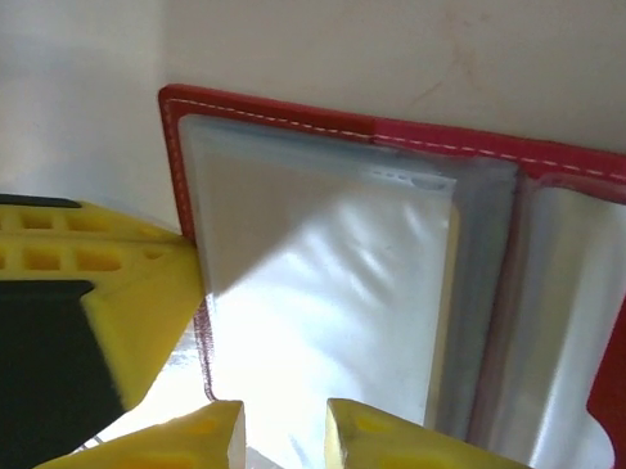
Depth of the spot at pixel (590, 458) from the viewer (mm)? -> 86 mm
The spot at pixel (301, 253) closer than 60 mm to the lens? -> No
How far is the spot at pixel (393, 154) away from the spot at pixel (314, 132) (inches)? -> 0.7 in
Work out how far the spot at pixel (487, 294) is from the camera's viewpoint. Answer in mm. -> 83 mm
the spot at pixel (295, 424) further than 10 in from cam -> No
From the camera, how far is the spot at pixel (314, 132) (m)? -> 0.095 m
